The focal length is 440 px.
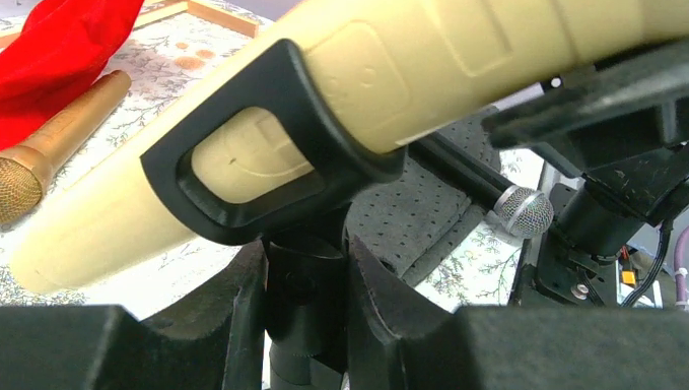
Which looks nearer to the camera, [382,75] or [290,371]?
[382,75]

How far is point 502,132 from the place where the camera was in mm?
63

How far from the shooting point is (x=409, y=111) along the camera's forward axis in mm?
78

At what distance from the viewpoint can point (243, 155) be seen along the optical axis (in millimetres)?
89

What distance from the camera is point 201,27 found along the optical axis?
0.672 metres

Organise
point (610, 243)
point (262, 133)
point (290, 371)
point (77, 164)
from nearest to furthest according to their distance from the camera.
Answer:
point (262, 133) < point (290, 371) < point (77, 164) < point (610, 243)

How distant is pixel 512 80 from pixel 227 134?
54mm

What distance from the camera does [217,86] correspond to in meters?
0.084

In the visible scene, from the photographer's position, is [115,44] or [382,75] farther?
[115,44]

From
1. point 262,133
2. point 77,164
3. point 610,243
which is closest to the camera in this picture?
point 262,133

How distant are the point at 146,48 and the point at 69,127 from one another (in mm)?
254

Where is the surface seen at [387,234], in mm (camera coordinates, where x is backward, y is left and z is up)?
(-378, -35, -33)

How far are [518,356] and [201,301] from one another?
0.066 m

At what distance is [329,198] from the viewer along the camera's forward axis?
89 mm

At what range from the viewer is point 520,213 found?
1.422ft

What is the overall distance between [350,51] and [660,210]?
41.0cm

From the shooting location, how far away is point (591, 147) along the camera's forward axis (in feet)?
0.399

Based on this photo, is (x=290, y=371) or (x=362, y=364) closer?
(x=362, y=364)

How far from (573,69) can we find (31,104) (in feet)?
1.575

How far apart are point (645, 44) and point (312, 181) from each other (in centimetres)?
5.9

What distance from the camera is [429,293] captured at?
1.230ft

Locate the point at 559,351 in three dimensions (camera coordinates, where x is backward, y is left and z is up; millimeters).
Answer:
(-33, -16, -12)

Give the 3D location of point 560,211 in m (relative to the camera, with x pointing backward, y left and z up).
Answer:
(-0.498, -0.238, -0.018)
